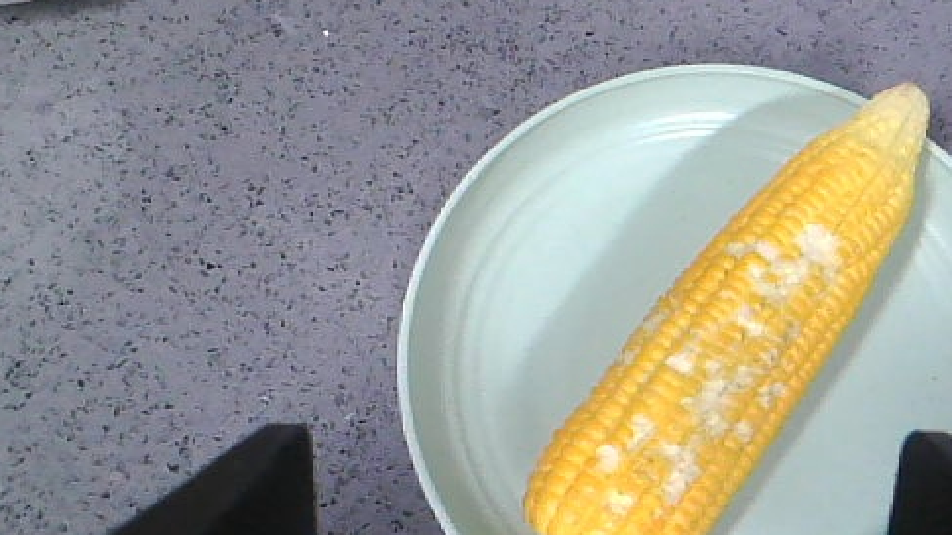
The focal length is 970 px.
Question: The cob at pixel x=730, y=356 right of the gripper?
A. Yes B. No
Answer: A

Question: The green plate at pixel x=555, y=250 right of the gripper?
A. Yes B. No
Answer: B

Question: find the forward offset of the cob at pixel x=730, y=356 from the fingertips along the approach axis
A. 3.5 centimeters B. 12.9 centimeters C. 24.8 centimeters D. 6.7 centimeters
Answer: B

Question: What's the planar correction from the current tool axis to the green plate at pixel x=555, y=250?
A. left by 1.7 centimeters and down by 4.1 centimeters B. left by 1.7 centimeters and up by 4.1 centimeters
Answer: A

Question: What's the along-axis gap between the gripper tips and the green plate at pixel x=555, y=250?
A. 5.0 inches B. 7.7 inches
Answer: B

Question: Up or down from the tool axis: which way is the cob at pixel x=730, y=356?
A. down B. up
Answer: A

